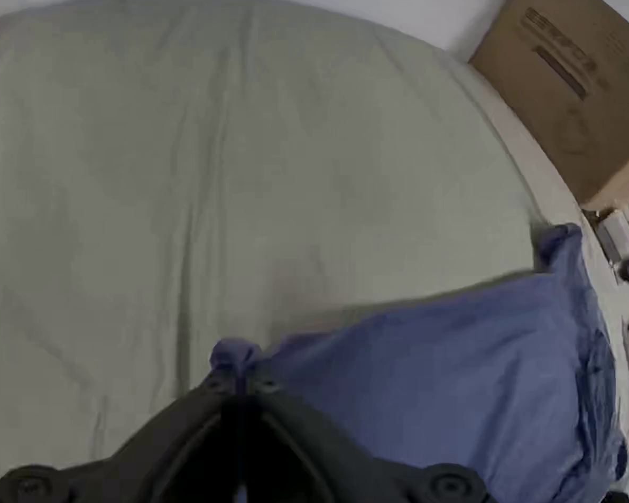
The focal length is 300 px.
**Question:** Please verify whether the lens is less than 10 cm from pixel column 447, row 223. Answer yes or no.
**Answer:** no

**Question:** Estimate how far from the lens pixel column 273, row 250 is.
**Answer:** 20.3 cm

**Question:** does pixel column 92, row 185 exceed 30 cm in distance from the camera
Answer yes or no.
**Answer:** no

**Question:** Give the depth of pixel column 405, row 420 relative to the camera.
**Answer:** 18.1 cm

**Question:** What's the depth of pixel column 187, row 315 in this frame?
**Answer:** 16.2 cm

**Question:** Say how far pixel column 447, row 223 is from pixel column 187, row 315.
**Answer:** 25.4 cm

